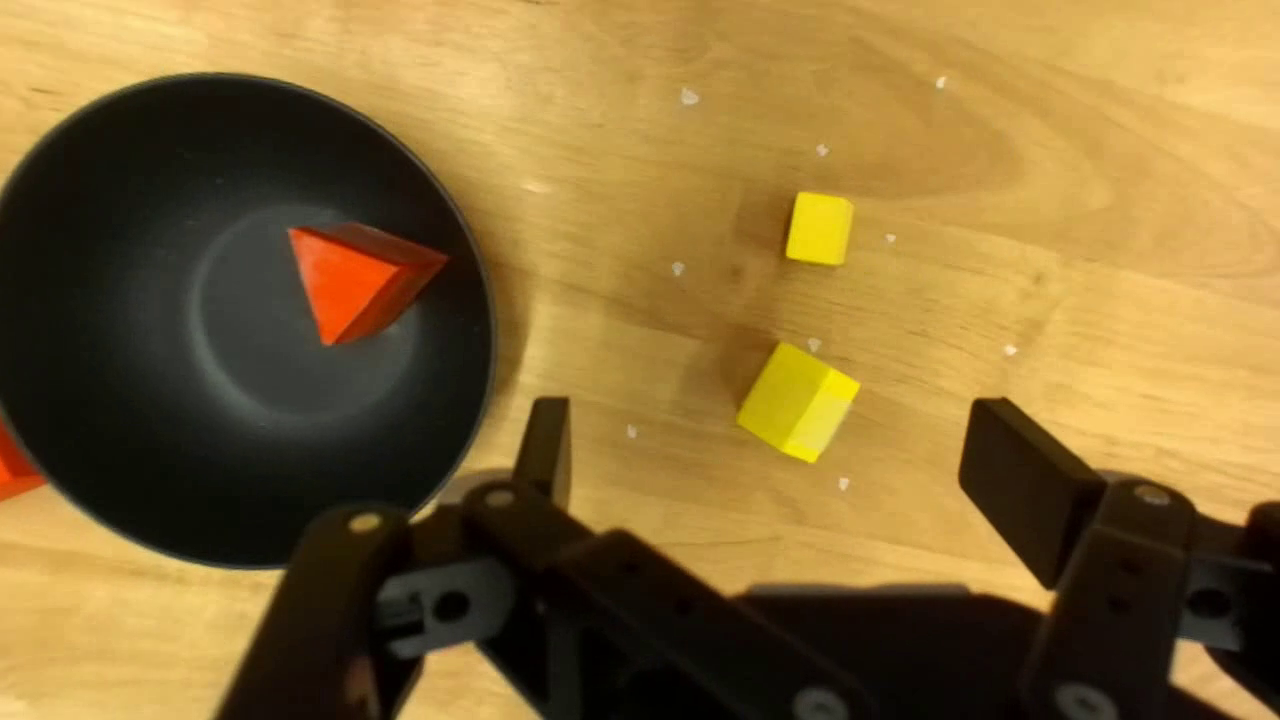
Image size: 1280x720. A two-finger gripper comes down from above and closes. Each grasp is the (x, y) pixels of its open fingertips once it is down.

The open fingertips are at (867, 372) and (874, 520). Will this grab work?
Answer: No

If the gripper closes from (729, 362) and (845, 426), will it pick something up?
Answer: Yes

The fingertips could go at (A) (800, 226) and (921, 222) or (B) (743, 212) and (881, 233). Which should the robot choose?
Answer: B

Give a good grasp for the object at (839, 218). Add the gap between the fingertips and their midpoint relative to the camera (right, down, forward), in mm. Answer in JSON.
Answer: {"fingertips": [[757, 223], [865, 234]], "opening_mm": 49, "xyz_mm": [74, -59, 322]}

